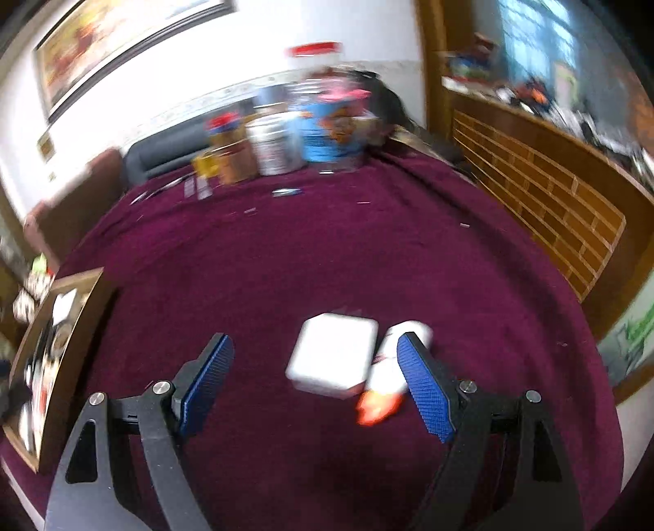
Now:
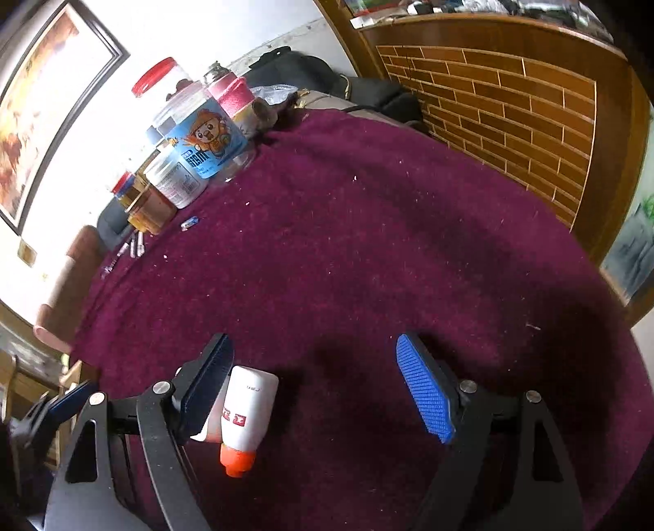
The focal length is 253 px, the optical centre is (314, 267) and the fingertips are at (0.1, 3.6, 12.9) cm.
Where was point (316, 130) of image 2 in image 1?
[432, 172]
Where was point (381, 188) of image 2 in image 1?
[479, 235]
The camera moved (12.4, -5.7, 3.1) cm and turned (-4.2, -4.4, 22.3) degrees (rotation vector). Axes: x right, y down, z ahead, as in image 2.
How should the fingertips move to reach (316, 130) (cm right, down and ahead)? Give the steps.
In image 1: (432, 172)
Lens distortion: too large to triangulate
Estimated depth ≈ 26.5 cm
Right of the camera ≈ 0.3 cm
Down from the camera ≈ -16.1 cm
From the fingertips = (right, down, depth) − fingertips = (0.3, -16.1, 26.5) − (0.1, 3.6, 12.9) = (0.2, -19.7, 13.6) cm
Between the fingers? no
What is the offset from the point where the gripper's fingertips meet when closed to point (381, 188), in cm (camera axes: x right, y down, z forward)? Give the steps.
In image 1: (479, 235)
Lens distortion: too large to triangulate
Estimated depth ≈ 17.7 cm
Right of the camera ≈ 5.0 cm
Down from the camera ≈ -5.9 cm
From the fingertips = (right, down, depth) − fingertips = (5.0, -5.9, 17.7) − (0.1, 3.6, 12.9) = (4.9, -9.5, 4.8) cm
Between the fingers? no
